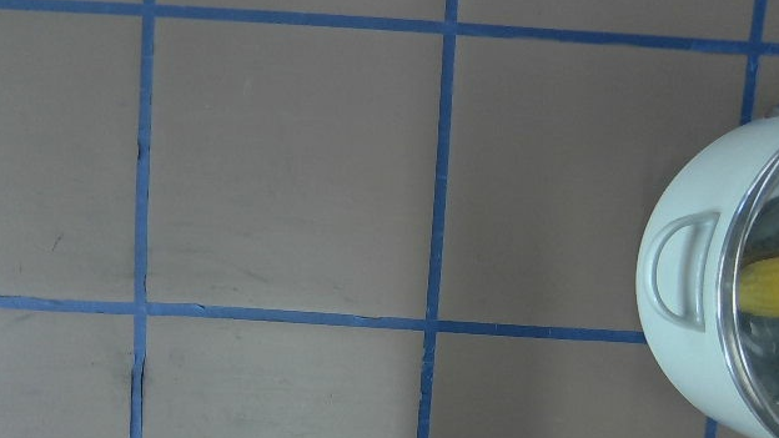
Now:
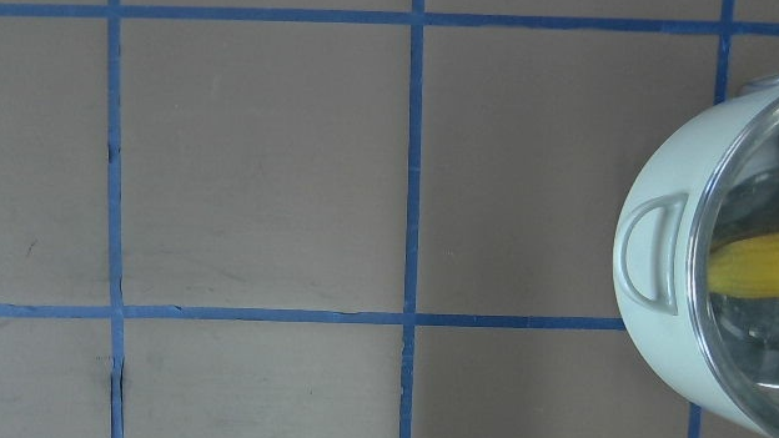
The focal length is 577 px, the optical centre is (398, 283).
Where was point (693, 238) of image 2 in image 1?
[724, 257]
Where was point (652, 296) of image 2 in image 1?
[679, 312]
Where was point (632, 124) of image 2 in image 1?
[658, 140]
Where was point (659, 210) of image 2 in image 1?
[690, 227]
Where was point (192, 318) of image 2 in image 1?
[215, 318]
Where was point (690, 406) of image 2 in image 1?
[707, 420]
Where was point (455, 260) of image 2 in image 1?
[478, 268]
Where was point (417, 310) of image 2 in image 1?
[439, 316]
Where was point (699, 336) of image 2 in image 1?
[725, 352]
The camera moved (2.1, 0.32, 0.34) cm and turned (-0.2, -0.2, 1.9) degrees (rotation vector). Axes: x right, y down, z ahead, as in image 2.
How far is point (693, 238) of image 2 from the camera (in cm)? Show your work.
Same point in image 1: (724, 257)
Lens distortion: small
Corrected for the turn = (724, 257) rotated by (0.2, 0.2, -1.9) degrees = (726, 244)
Disparity in x = 726 - 693 = 33 px
Pixels from centre = 726 - 398 = 328 px
Depth = (focal length * move right - pixels from centre * move ahead) / disparity = (577 * 2.1 - 328 * 0.34) / 33 = (1211.7 - 111.52) / 33 = 1100.18 / 33 = 33.3 cm
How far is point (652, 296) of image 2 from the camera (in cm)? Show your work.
Same point in image 1: (679, 312)
Lens distortion: small
Corrected for the turn = (679, 312) rotated by (0.2, 0.2, -1.9) degrees = (682, 301)
Disparity in x = 682 - 652 = 30 px
Pixels from centre = 682 - 398 = 284 px
Depth = (focal length * move right - pixels from centre * move ahead) / disparity = (577 * 2.1 - 284 * 0.34) / 30 = (1211.7 - 96.56) / 30 = 1115.14 / 30 = 37.2 cm
